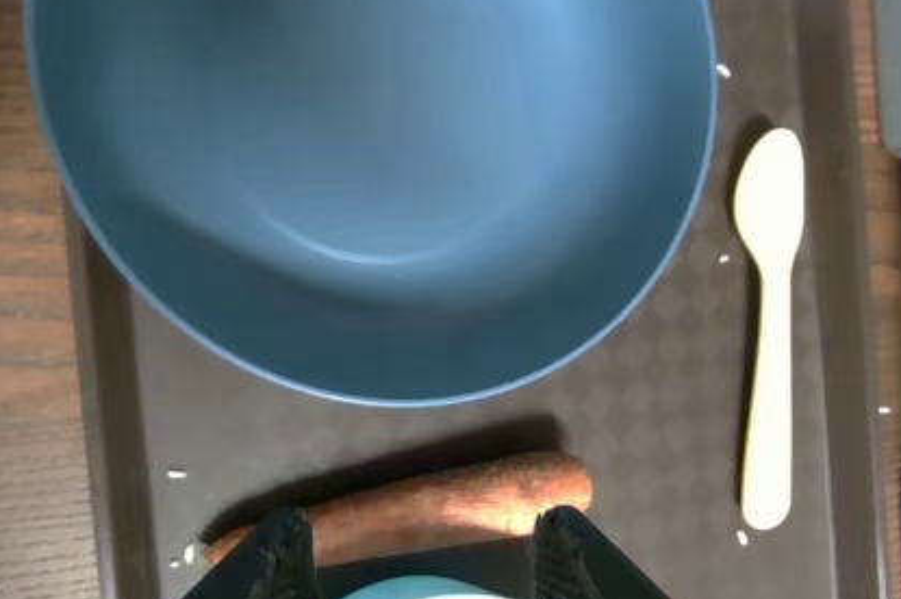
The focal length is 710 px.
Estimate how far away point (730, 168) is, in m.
0.287
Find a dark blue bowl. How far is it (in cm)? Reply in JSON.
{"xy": [376, 94], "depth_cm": 24.4}
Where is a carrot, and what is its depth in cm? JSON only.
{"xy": [478, 502], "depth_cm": 22.9}
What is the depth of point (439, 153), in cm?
25.0
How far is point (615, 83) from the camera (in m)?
0.251
